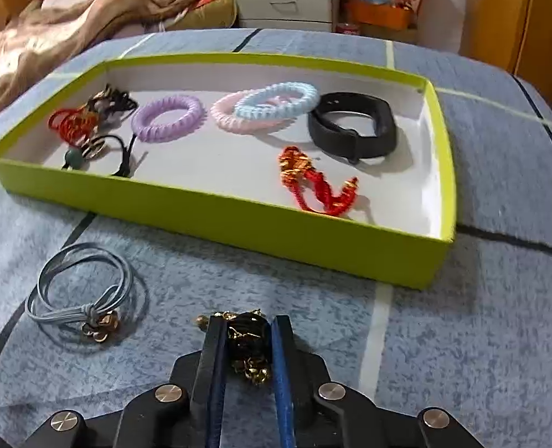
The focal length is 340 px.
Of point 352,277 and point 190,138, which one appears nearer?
point 352,277

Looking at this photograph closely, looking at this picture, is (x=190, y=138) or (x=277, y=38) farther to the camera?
(x=277, y=38)

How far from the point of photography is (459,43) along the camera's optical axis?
1.389 m

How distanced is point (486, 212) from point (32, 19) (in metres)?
2.091

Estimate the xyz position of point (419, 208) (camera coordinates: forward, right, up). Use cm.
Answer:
(16.6, 7.5, 0.8)

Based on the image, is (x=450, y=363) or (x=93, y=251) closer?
(x=450, y=363)

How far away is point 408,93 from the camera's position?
214 mm

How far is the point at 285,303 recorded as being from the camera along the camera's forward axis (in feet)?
0.437

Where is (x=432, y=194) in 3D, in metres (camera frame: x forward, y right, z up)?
(0.156, 0.078, 0.015)

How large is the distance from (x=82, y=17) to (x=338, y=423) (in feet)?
4.362

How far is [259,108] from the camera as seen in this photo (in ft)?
0.627

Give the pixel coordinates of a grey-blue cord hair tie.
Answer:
[85,297]

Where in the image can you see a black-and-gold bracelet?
(246,347)

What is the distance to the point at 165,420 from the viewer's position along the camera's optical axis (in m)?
0.065

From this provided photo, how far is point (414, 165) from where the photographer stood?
188mm

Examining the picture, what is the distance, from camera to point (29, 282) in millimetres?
140

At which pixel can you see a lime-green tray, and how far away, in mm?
[226, 217], 135 mm

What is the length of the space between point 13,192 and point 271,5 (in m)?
1.301

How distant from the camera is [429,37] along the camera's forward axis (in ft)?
4.701

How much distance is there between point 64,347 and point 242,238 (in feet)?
0.301
